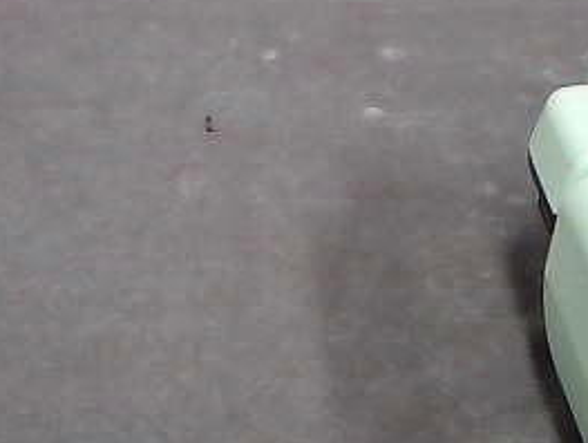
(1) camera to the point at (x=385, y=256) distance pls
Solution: 36.6 centimetres
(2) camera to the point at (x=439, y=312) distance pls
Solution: 33.6 centimetres
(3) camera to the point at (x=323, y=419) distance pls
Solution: 29.3 centimetres
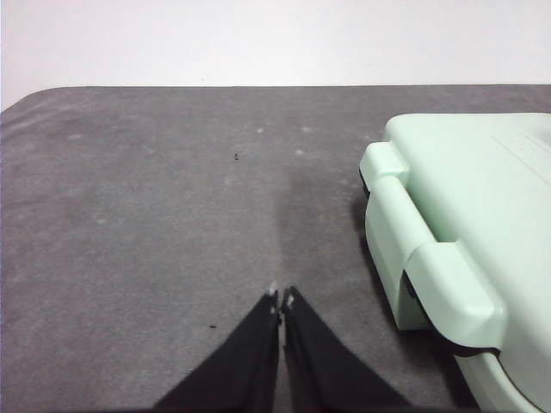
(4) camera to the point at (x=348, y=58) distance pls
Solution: 66.8 centimetres
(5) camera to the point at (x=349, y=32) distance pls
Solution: 64.5 centimetres
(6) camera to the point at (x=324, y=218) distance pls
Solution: 35.1 centimetres
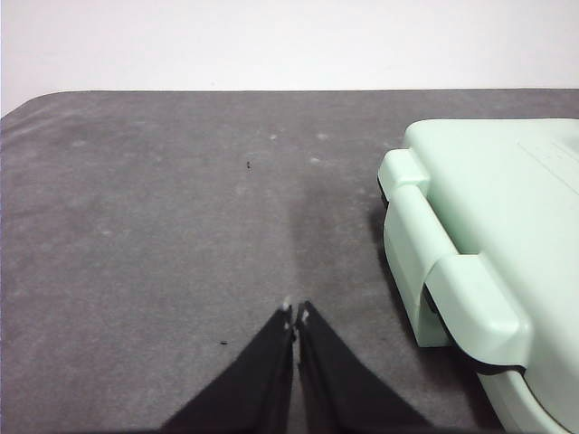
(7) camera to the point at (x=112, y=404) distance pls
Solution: 21.6 centimetres
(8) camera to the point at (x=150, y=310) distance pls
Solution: 27.1 centimetres
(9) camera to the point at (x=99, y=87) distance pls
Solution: 66.1 centimetres
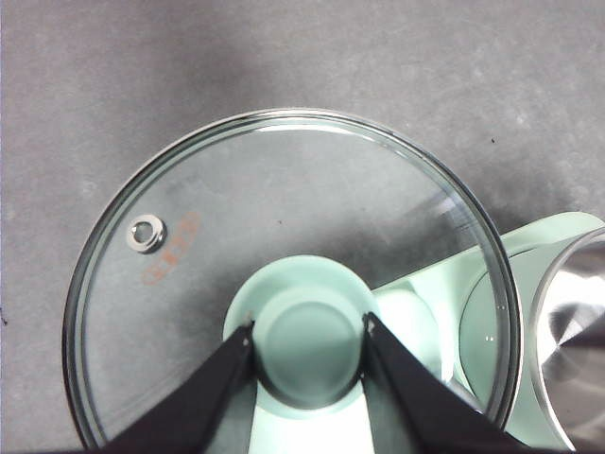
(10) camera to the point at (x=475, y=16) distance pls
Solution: 44.7 centimetres
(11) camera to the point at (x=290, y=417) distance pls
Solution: 11.3 centimetres
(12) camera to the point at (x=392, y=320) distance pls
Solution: 28.6 centimetres
